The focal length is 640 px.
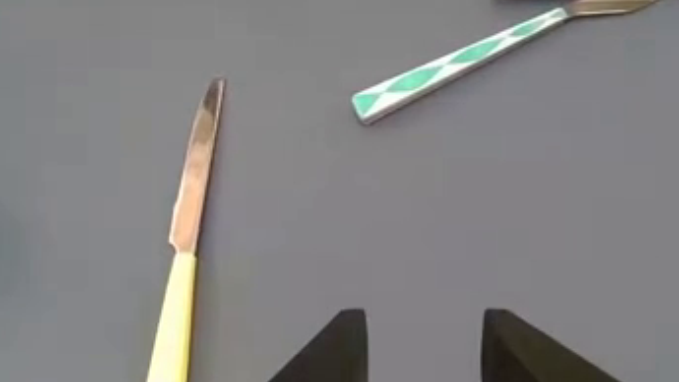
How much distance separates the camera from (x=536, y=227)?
297 millimetres

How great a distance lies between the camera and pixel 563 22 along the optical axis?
33.7 cm

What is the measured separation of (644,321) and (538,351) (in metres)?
0.216

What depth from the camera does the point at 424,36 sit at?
13.90 inches

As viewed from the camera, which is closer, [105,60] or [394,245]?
[394,245]

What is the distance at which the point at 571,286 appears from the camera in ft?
0.924

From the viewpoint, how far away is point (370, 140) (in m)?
0.335

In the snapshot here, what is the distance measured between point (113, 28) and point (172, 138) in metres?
0.096

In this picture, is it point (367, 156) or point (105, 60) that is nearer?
point (367, 156)

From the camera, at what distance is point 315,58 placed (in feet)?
1.195

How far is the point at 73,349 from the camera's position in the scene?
0.327m

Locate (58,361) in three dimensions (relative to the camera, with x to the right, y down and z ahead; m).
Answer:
(-0.143, 0.087, 0.327)

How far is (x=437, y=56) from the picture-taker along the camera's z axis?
347 mm

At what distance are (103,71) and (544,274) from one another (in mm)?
282

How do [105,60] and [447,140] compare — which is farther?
[105,60]

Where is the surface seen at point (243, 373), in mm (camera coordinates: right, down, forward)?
(-46, 87, 301)

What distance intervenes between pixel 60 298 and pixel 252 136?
0.133 m

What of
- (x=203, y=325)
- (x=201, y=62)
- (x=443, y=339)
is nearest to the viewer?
(x=443, y=339)

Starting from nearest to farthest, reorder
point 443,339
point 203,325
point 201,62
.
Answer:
1. point 443,339
2. point 203,325
3. point 201,62

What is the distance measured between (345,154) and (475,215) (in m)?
0.075

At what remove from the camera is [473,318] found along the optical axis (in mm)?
286

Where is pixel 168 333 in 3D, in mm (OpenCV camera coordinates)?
(-82, 68, 306)

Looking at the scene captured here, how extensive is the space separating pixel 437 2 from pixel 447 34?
0.073ft
